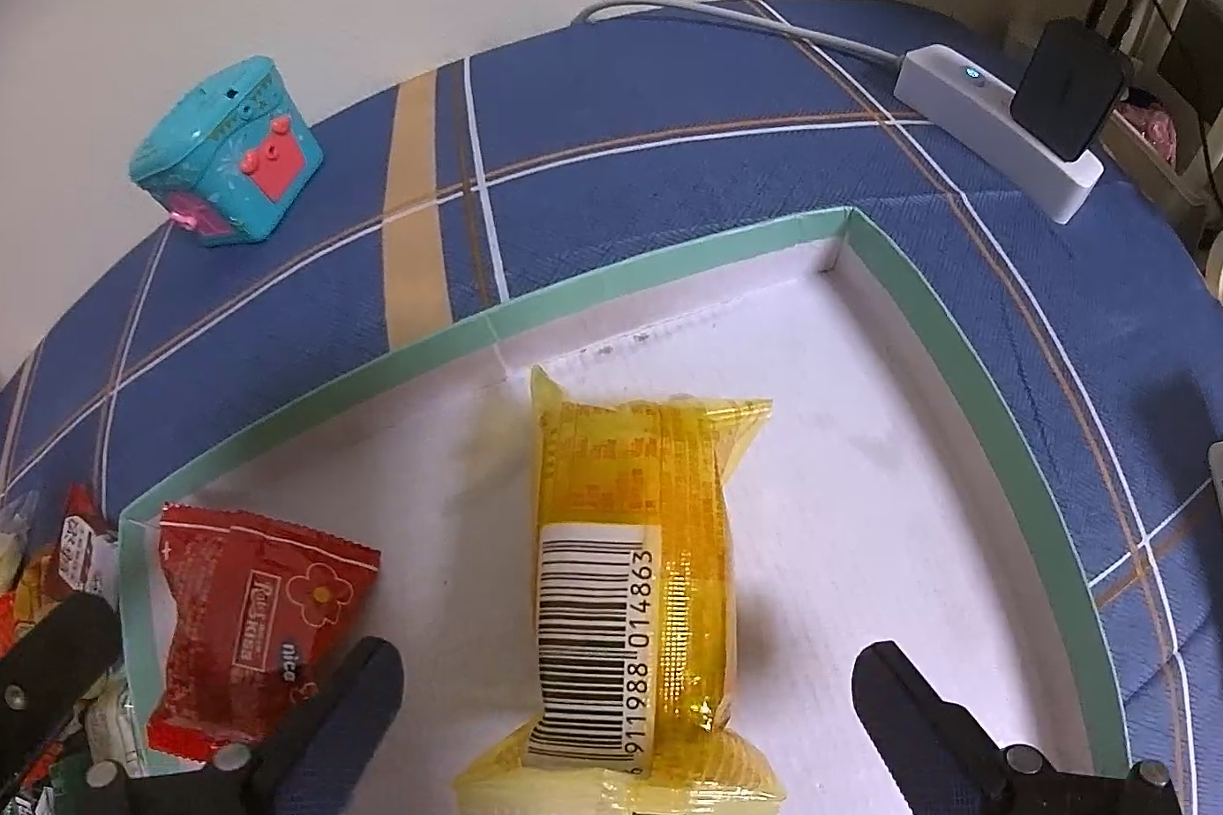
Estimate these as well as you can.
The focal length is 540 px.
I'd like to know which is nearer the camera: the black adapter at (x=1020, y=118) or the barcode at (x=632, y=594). The barcode
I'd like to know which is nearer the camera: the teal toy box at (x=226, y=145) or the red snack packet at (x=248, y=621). The red snack packet
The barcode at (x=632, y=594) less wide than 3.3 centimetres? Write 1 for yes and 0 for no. 1
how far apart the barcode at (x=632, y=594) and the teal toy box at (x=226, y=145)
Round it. 28 centimetres
